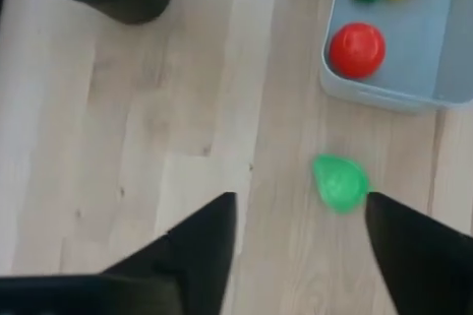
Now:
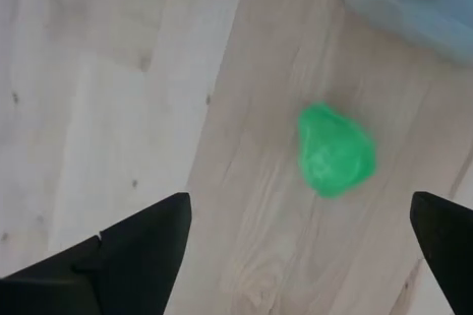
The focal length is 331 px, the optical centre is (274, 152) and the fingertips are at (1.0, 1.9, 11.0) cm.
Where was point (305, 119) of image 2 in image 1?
[317, 164]
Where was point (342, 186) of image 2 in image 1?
[351, 200]
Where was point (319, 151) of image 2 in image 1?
[331, 178]
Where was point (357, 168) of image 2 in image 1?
[358, 185]
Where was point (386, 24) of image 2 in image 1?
[352, 99]
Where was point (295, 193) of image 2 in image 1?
[321, 217]
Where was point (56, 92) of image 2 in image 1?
[149, 182]
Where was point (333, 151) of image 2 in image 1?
[340, 176]
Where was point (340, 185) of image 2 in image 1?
[350, 199]
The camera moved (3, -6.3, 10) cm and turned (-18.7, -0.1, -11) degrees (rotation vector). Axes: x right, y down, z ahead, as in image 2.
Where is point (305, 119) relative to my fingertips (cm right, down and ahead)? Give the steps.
In image 1: (317, 164)
Lens distortion: small
With the camera's turn undone = (317, 164) rotated by (18.7, 0.1, 11) degrees = (327, 62)
Shift in y = 62 − 119 = -57 px
Pixels from centre = 62 − 152 = -90 px
Depth = (focal length × move down − pixels from centre × move ahead) ÷ shift = (331 × (-6.3) − (-90) × 10) ÷ (-57) = (-2085.3 − (-900)) ÷ (-57) = -1185.3 ÷ (-57) = 20.8 cm
Right of the camera = (x − centre x) × depth ÷ focal length = (305 − 274) × 20.8 ÷ 331 = 1.9 cm
Down from the camera = (y − centre y) × depth ÷ focal length = (119 − 152) × 20.8 ÷ 331 = -2.1 cm
From the fingertips = (right, down, depth) − fingertips = (1.9, -2.1, 20.8) − (1.0, 1.9, 11.0) = (0.9, -4.0, 9.8) cm
Between the fingers? no
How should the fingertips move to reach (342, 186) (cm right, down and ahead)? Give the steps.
In image 1: (351, 200)
Lens distortion: small
With the camera's turn undone = (351, 200) rotated by (18.7, 0.1, 11) degrees = (351, 106)
Shift in y = 106 − 186 = -80 px
Pixels from centre = 106 − 152 = -46 px
Depth = (focal length × move down − pixels from centre × move ahead) ÷ shift = (331 × (-6.3) − (-46) × 10) ÷ (-80) = (-2085.3 − (-460)) ÷ (-80) = -1625.3 ÷ (-80) = 20.3 cm
Right of the camera = (x − centre x) × depth ÷ focal length = (342 − 274) × 20.3 ÷ 331 = 4.2 cm
Down from the camera = (y − centre y) × depth ÷ focal length = (186 − 152) × 20.3 ÷ 331 = 2.1 cm
From the fingertips = (right, down, depth) − fingertips = (4.2, 2.1, 20.3) − (1.0, 1.9, 11.0) = (3.2, 0.2, 9.3) cm
Between the fingers? no
